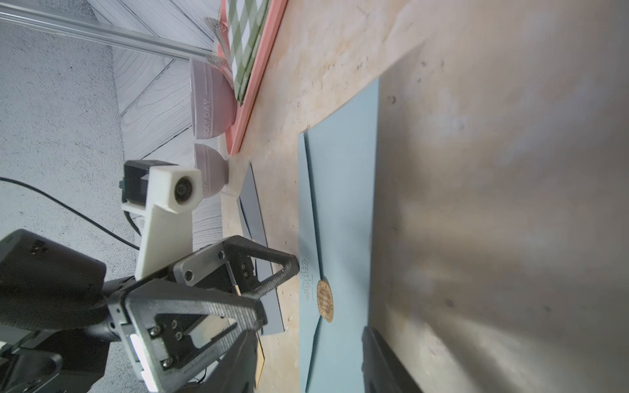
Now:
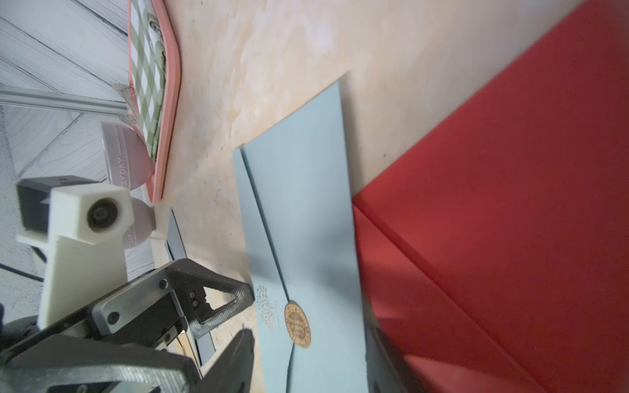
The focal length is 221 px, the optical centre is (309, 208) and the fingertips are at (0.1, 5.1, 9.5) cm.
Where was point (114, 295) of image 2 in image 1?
[188, 258]
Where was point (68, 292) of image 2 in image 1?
[157, 252]
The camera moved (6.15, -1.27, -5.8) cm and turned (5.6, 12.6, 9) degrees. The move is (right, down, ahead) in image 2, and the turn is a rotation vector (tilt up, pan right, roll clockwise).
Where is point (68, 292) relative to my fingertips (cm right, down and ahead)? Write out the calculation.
Same point in image 1: (157, 252)
Lens distortion: small, but non-square pixels can throw off triangulation
Estimated depth ≈ 12.7 cm
Right of the camera ≈ -13.9 cm
Down from the camera ≈ 4.5 cm
From the fingertips = (right, down, depth) - fingertips = (-13.9, 4.5, 12.7) - (0.1, 5.1, 9.5) = (-14.0, -0.6, 3.2) cm
Between the fingers? no
